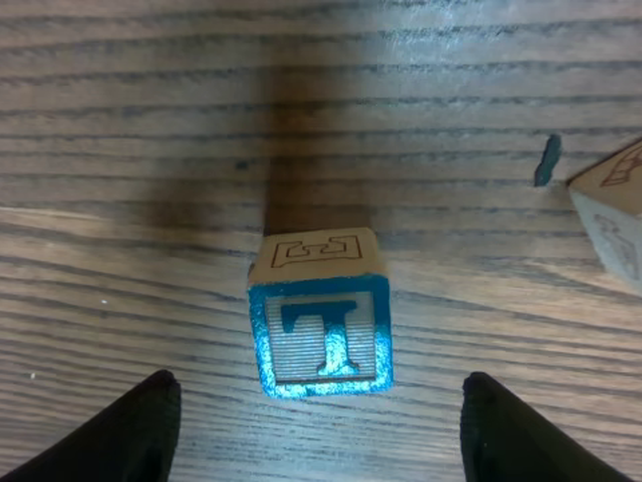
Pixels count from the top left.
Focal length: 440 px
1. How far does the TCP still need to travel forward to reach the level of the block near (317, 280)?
About 0.7cm.
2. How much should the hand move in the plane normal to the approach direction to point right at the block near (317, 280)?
0.1cm right, then 2.5cm up.
